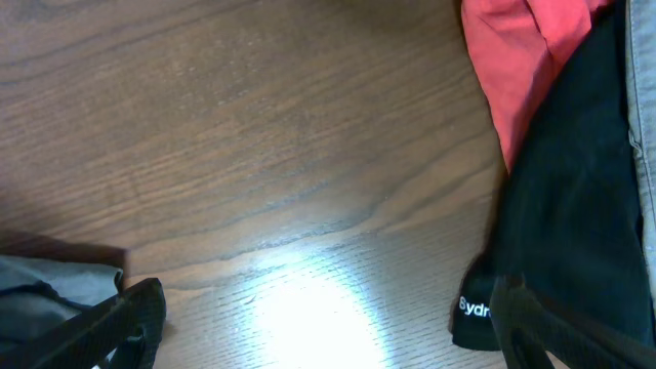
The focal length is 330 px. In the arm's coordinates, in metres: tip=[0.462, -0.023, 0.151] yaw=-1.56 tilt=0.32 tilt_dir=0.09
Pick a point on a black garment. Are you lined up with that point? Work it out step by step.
Black garment: at (566, 232)
Where the gripper would land: (331, 207)
Error right in the picture ≈ 0.166 m
Error up in the picture ≈ -0.012 m
Picture right, in the arm's axes = (cos(yaw), sin(yaw)) = (cos(-1.56), sin(-1.56)) = (0.011, -1.000)
Picture up, in the arm's axes = (-sin(yaw), cos(yaw)) = (1.000, 0.011)
Move = error right × picture right + error up × picture up = 0.166 × (0.011, -1.000) + (-0.012) × (1.000, 0.011) = (-0.010, -0.166) m
New position = tip + move = (0.462, -0.023) + (-0.010, -0.166) = (0.452, -0.189) m
Length of the move = √((-0.010)² + (-0.166)²) = 0.166 m
Lined up (within 0.02 m)? 0.166 ≥ 0.02, so no
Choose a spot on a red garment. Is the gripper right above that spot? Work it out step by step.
Red garment: at (525, 34)
Where the gripper would land: (331, 207)
Error right in the picture ≈ 0.129 m
Error up in the picture ≈ 0.123 m
Picture right, in the arm's axes = (cos(yaw), sin(yaw)) = (cos(-1.56), sin(-1.56)) = (0.011, -1.000)
Picture up, in the arm's axes = (-sin(yaw), cos(yaw)) = (1.000, 0.011)
Move = error right × picture right + error up × picture up = 0.129 × (0.011, -1.000) + 0.123 × (1.000, 0.011) = (0.124, -0.128) m
New position = tip + move = (0.462, -0.023) + (0.124, -0.128) = (0.586, -0.151) m
Length of the move = √(0.124² + (-0.128)²) = 0.178 m
Lined up (within 0.02 m)? 0.178 ≥ 0.02, so no
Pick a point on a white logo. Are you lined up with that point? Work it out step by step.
White logo: at (479, 309)
Where the gripper would land: (331, 207)
Error right in the picture ≈ 0.113 m
Error up in the picture ≈ -0.075 m
Picture right, in the arm's axes = (cos(yaw), sin(yaw)) = (cos(-1.56), sin(-1.56)) = (0.011, -1.000)
Picture up, in the arm's axes = (-sin(yaw), cos(yaw)) = (1.000, 0.011)
Move = error right × picture right + error up × picture up = 0.113 × (0.011, -1.000) + (-0.075) × (1.000, 0.011) = (-0.074, -0.114) m
New position = tip + move = (0.462, -0.023) + (-0.074, -0.114) = (0.388, -0.137) m
Length of the move = √((-0.074)² + (-0.114)²) = 0.136 m
Lined up (within 0.02 m)? 0.136 ≥ 0.02, so no
